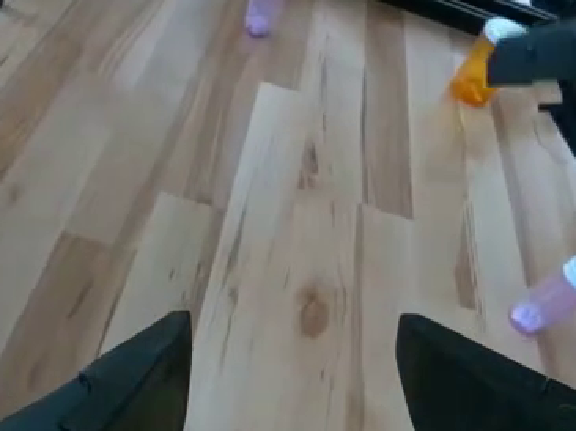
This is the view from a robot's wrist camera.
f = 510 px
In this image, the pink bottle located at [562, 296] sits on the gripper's right.
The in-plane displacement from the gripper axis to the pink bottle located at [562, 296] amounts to 17.5 centimeters right and 7.7 centimeters down.
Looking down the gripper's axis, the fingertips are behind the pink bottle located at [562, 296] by 18.6 centimeters.
